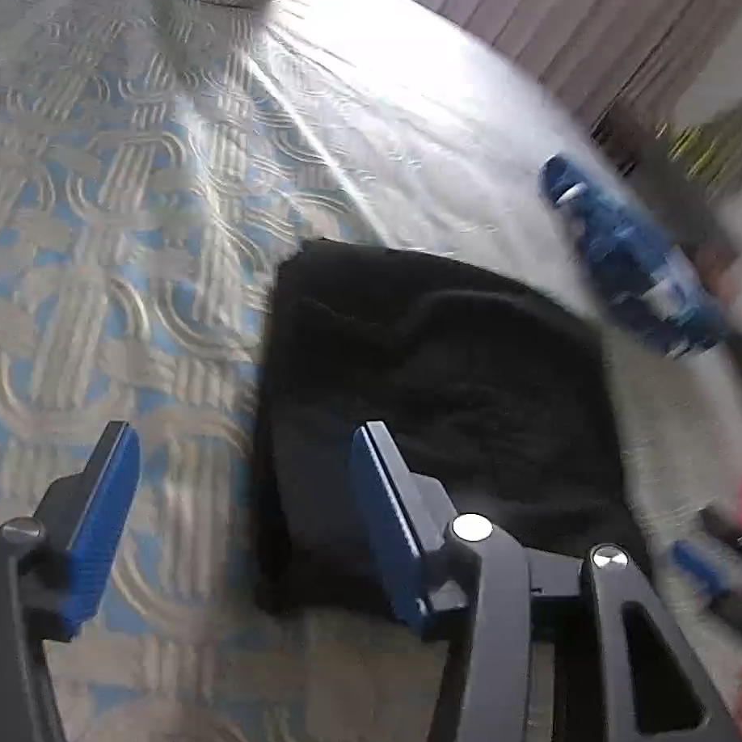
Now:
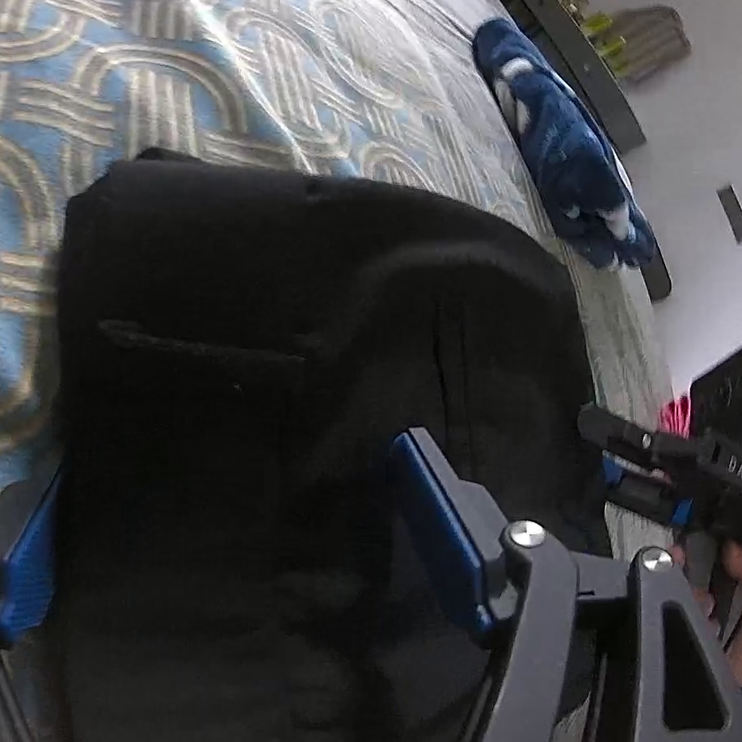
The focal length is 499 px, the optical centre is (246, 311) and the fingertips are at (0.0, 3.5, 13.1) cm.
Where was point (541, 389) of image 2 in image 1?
[561, 427]
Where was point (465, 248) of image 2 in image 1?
[494, 294]
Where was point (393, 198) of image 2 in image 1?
[446, 269]
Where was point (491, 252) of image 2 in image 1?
[517, 300]
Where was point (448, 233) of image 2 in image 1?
[483, 285]
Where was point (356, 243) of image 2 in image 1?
[412, 286]
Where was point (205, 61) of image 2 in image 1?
[342, 202]
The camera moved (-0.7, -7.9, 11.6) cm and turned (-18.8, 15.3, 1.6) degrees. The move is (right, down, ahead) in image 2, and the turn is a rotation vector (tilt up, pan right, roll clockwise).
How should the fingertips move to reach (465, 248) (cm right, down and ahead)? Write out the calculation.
Same point in image 1: (494, 294)
Lens distortion: noticeable, but triangulation still works here
With the camera's turn undone = (494, 294) rotated by (18.8, -15.3, -1.6) degrees = (351, 126)
Parallax in y = 126 − 248 = -122 px
Pixels from centre = 126 − 311 = -185 px
Depth = (focal length × move down − pixels from centre × move ahead) ÷ parallax = (499 × (-7.9) − (-185) × 11.6) ÷ (-122) = (-3942.1 − (-2146)) ÷ (-122) = -1796.1 ÷ (-122) = 14.7 cm
Right of the camera ≈ 7.0 cm
Down from the camera ≈ -2.0 cm
Offset = (right, down, depth) − fingertips = (7.0, -2.0, 14.7) − (0.0, 3.5, 13.1) = (7.0, -5.5, 1.6) cm
Would the fingertips close on that exact spot? no
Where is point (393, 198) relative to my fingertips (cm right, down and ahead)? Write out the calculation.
Same point in image 1: (446, 269)
Lens distortion: small
With the camera's turn undone = (446, 269) rotated by (18.8, -15.3, -1.6) degrees = (309, 97)
Parallax in y = 97 − 198 = -101 px
Pixels from centre = 97 − 311 = -214 px
Depth = (focal length × move down − pixels from centre × move ahead) ÷ parallax = (499 × (-7.9) − (-214) × 11.6) ÷ (-101) = (-3942.1 − (-2482.4)) ÷ (-101) = -1459.7 ÷ (-101) = 14.5 cm
Right of the camera ≈ 4.5 cm
Down from the camera ≈ -3.4 cm
Offset = (right, down, depth) − fingertips = (4.5, -3.4, 14.5) − (0.0, 3.5, 13.1) = (4.5, -6.9, 1.4) cm
Would the fingertips close on that exact spot? no
